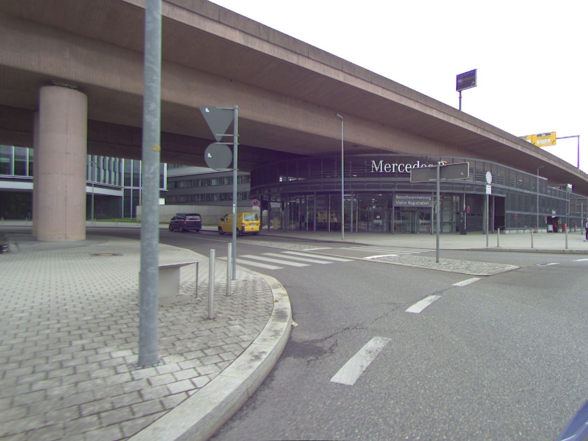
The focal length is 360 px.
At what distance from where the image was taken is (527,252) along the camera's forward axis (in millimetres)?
15649

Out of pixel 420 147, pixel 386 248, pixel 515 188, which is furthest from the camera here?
pixel 515 188

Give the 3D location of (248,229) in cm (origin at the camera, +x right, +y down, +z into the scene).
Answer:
(-374, 70, 3016)

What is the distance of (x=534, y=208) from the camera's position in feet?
147

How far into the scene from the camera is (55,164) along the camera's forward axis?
58.7 ft

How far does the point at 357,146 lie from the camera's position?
32.8m

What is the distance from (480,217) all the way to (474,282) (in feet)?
129

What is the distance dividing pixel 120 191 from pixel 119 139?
39.1 m

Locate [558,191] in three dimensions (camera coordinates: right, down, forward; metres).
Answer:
(39.04, -4.12, 52.22)

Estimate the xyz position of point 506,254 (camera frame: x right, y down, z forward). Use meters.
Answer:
(8.87, 1.35, 14.92)

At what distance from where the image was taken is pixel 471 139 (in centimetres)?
4063

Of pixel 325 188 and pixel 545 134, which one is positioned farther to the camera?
pixel 545 134

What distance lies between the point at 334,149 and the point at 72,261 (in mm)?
26835

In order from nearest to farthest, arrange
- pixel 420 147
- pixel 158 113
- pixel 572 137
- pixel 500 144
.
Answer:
pixel 158 113 < pixel 420 147 < pixel 500 144 < pixel 572 137

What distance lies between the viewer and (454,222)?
38814 mm

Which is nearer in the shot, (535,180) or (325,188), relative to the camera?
(325,188)

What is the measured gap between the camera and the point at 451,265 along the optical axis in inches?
441

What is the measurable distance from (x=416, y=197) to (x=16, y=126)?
33998 millimetres

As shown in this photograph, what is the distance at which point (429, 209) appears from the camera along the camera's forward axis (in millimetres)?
37393

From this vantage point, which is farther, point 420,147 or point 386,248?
point 420,147

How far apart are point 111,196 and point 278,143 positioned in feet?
159

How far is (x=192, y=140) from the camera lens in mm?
37889

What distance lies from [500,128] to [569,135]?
4407cm
